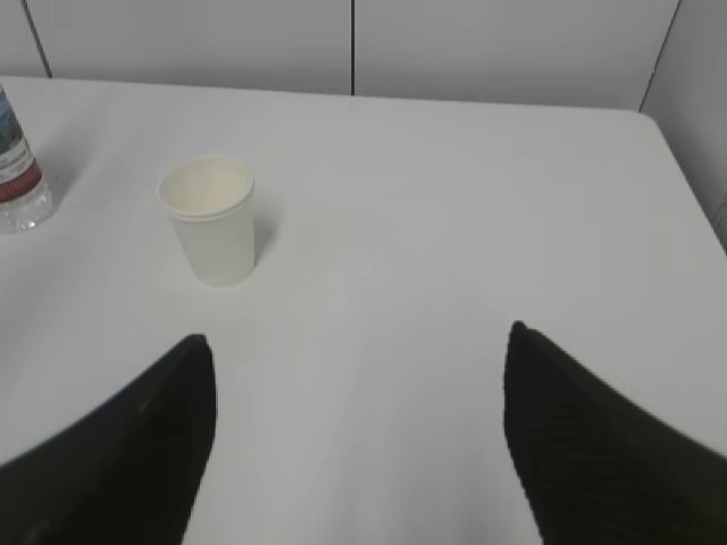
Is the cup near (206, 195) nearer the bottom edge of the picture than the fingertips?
no
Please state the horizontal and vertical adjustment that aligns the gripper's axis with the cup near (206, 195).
left 4.8 inches, down 3.0 inches
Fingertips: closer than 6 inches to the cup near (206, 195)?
no
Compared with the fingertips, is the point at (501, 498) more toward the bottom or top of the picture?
bottom
